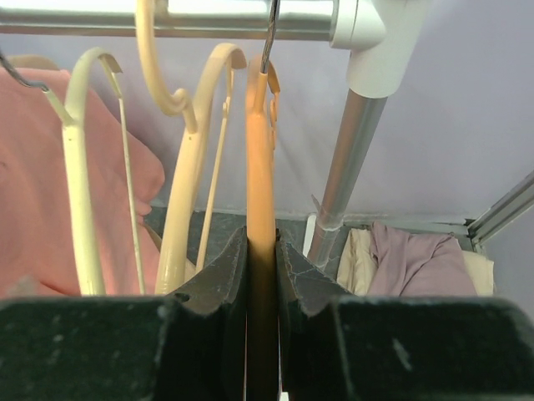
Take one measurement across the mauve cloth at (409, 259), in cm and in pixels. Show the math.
True span: about 16.6 cm
Edges: (376, 259), (463, 260)
Span in pixels = sqrt((463 - 376)^2 + (260 - 259)^2) = 87 px
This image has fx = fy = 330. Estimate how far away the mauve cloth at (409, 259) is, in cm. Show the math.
Depth = focal length * true span / span in pixels = 330 * 16.6 / 87 = 63.0 cm
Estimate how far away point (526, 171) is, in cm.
55.3
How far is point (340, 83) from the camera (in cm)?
42.2
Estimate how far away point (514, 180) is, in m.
0.576
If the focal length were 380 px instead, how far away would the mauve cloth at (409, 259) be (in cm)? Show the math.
Depth = focal length * true span / span in pixels = 380 * 16.6 / 87 = 72.5 cm
